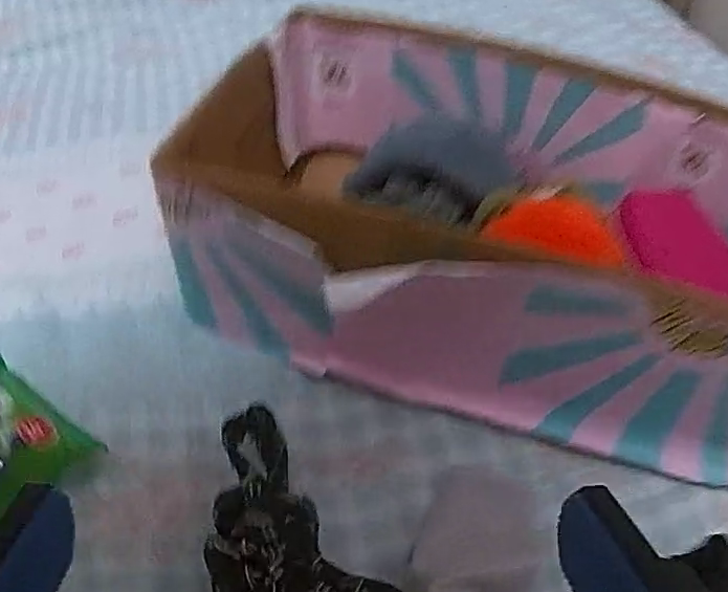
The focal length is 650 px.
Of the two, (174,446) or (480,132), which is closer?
(174,446)

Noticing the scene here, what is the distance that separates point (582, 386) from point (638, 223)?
9.7cm

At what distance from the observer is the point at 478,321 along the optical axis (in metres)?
0.246

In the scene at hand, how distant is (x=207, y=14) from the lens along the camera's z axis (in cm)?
55.1

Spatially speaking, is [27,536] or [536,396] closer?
[27,536]

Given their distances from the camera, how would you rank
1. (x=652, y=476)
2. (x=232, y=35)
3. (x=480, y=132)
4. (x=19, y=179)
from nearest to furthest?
1. (x=652, y=476)
2. (x=480, y=132)
3. (x=19, y=179)
4. (x=232, y=35)

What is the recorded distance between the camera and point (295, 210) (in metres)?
0.236

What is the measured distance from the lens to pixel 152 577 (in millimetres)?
229

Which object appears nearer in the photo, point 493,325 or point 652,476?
point 493,325

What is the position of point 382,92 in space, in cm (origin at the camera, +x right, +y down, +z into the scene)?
(1.2, -12.1, 37.2)

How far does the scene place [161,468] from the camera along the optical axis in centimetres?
26.5

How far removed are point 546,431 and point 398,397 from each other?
71mm

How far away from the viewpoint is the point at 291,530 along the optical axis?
0.217 m

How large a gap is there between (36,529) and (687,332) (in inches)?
8.58

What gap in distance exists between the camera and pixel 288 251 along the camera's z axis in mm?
246

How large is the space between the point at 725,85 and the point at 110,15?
0.612m

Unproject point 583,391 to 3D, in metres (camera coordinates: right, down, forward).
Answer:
(0.093, 0.039, 0.259)

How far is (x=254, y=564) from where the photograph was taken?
20.5 cm

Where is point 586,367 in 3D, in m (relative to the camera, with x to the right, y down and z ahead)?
(0.090, 0.028, 0.249)

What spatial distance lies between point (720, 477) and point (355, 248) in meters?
0.199

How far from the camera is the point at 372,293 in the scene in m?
0.226

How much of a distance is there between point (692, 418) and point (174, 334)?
0.251 meters

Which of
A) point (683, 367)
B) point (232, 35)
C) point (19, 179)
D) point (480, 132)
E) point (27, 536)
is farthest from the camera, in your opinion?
point (232, 35)
